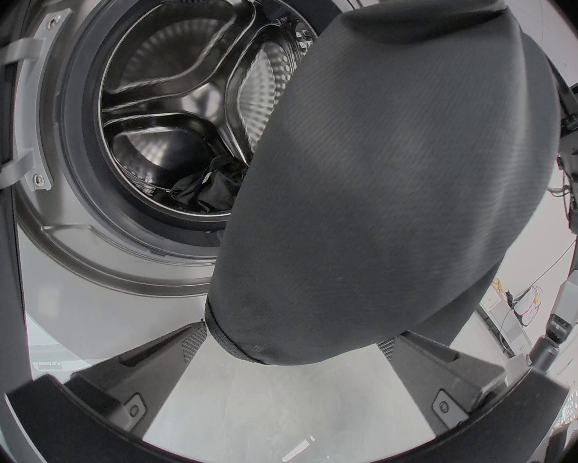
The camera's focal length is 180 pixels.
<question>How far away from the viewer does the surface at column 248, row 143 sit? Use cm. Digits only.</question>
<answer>43.1</answer>
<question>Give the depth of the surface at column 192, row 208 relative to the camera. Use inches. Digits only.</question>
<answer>12.1</answer>
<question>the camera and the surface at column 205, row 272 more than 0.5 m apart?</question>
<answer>no</answer>
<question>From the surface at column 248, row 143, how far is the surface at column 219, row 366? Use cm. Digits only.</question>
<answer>53.3</answer>
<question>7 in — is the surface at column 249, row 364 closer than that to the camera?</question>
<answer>no</answer>
